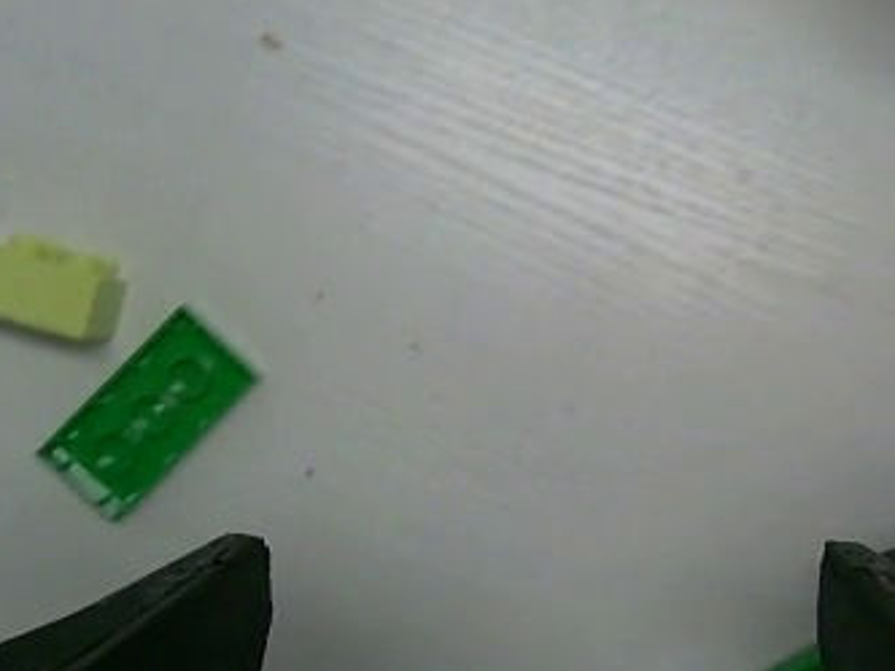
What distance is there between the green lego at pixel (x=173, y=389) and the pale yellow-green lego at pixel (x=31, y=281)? about 51 millimeters
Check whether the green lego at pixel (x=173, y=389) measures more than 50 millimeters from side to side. no
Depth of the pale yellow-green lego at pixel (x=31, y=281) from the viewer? about 295 millimeters
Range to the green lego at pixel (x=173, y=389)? about 325 millimeters
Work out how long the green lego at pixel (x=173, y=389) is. about 64 millimeters
